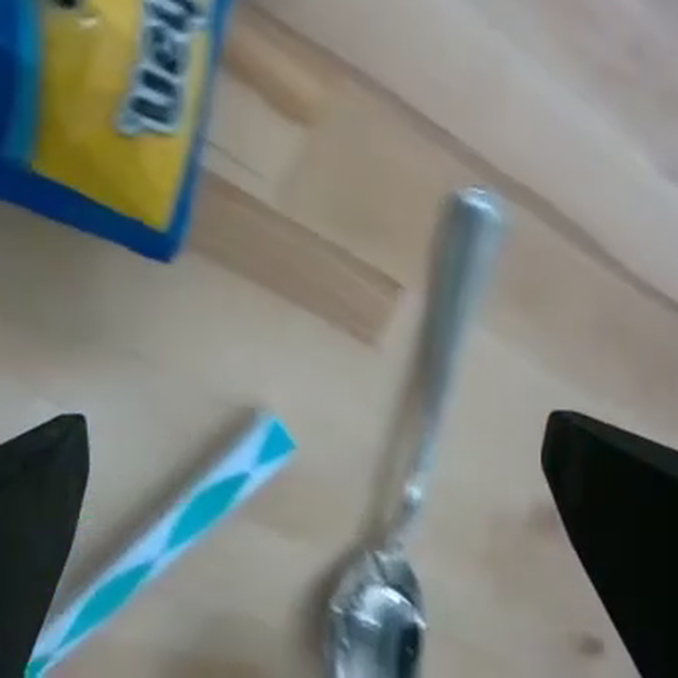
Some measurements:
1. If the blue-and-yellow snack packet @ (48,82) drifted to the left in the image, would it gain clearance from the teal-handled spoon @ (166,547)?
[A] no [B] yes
B
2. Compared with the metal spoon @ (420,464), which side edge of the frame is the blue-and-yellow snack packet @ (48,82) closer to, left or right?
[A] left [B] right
A
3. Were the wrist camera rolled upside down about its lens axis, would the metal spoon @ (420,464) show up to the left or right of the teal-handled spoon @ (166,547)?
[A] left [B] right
A
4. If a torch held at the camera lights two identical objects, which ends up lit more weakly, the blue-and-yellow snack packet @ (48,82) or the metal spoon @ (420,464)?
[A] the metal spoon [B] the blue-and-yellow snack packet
A
